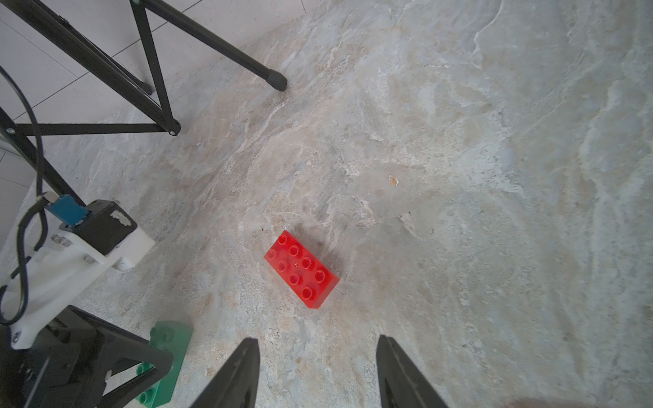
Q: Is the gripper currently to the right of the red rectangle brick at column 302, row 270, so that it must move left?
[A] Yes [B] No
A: [A]
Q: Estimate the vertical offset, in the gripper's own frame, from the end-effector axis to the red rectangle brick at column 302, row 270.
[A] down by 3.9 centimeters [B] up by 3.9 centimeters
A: [A]
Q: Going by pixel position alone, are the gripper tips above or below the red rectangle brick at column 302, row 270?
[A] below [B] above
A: [A]
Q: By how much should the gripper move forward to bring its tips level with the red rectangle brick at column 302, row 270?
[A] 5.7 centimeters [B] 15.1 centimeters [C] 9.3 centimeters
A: [C]
